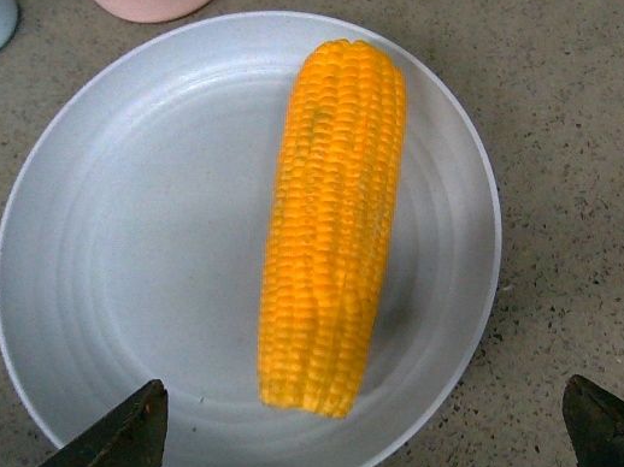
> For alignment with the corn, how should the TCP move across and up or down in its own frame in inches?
left by 0.2 / up by 0.0
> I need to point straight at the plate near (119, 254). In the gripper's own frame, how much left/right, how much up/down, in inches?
left by 4.3 / down by 1.4
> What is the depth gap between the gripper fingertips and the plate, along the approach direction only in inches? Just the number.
5.3
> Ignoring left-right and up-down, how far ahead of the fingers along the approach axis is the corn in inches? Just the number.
3.4
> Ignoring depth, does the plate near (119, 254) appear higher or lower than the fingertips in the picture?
higher
